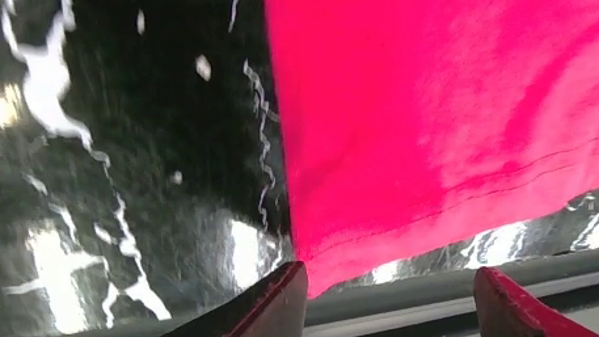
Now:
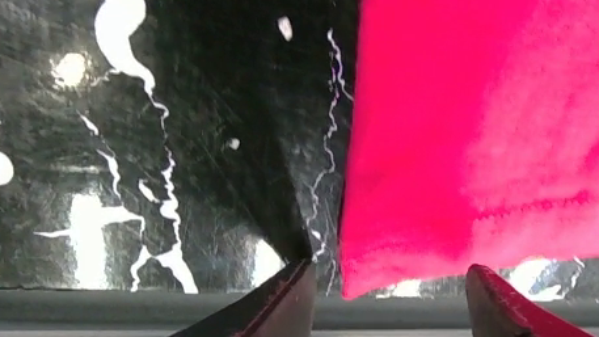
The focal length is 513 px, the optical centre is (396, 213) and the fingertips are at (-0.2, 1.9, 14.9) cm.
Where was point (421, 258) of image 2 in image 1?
[373, 249]
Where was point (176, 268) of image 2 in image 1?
[145, 298]
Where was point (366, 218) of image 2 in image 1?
[315, 222]
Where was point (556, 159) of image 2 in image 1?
[478, 139]
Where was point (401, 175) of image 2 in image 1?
[339, 178]
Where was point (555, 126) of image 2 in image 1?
[470, 111]
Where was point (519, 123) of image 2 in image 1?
[437, 114]
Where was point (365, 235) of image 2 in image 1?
[316, 237]
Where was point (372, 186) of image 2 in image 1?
[316, 192]
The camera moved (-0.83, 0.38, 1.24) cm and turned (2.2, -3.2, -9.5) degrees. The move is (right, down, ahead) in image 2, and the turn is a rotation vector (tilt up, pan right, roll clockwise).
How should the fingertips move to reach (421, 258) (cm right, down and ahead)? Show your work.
Same point in image 1: (373, 249)
Lens distortion: small
Without the rotation = (373, 249) rotated by (-2.2, 3.2, 9.5) degrees = (394, 267)
Parallax in x = 394 - 421 = -27 px
Pixels from centre = 394 - 396 = -2 px
Depth = (focal length * move right - pixels from centre * move ahead) / parallax = (513 * (-0.83) - (-2) * 1.24) / (-27) = (-425.79 - (-2.48)) / (-27) = -423.31 / (-27) = 15.7 cm
Right of the camera = (x - centre x) * depth / focal length = (421 - 396) * 15.7 / 513 = 0.8 cm
Down from the camera = (y - centre y) * depth / focal length = (258 - 213) * 15.7 / 513 = 1.4 cm
Offset = (right, down, depth) - fingertips = (0.8, 1.4, 15.7) - (-0.2, 1.9, 14.9) = (1.0, -0.5, 0.8) cm
Between the fingers? maybe
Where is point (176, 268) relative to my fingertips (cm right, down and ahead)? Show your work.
Same point in image 1: (145, 298)
Lens distortion: small
Without the rotation = (145, 298) rotated by (-2.2, 3.2, 9.5) degrees = (166, 276)
Parallax in x = 166 - 176 = -10 px
Pixels from centre = 166 - 396 = -230 px
Depth = (focal length * move right - pixels from centre * move ahead) / parallax = (513 * (-0.83) - (-230) * 1.24) / (-10) = (-425.79 - (-285.2)) / (-10) = -140.59 / (-10) = 14.1 cm
Right of the camera = (x - centre x) * depth / focal length = (176 - 396) * 14.1 / 513 = -6.0 cm
Down from the camera = (y - centre y) * depth / focal length = (268 - 213) * 14.1 / 513 = 1.5 cm
Offset = (right, down, depth) - fingertips = (-6.0, 1.5, 14.1) - (-0.2, 1.9, 14.9) = (-5.8, -0.4, -0.8) cm
Between the fingers? no
